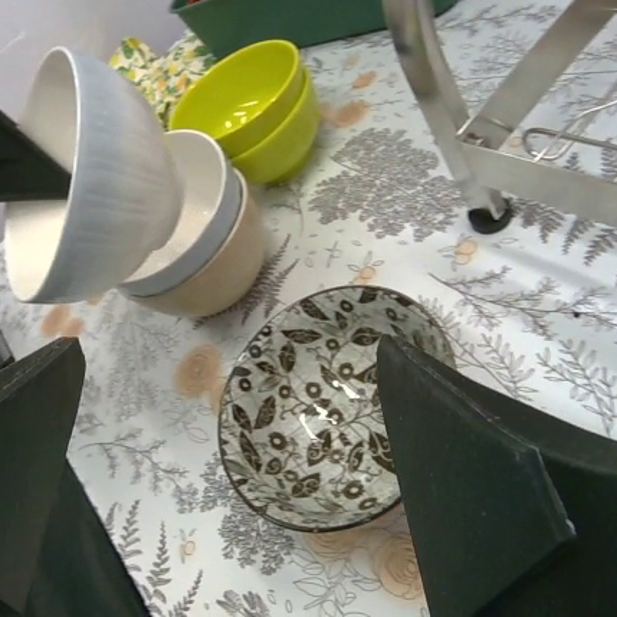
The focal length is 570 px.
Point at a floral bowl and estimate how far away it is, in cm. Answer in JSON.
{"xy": [305, 445], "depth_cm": 29.3}
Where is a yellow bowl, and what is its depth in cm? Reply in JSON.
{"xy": [240, 99], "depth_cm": 47.0}
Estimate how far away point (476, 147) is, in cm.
25.6
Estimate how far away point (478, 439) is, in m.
0.089
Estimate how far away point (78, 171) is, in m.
0.215
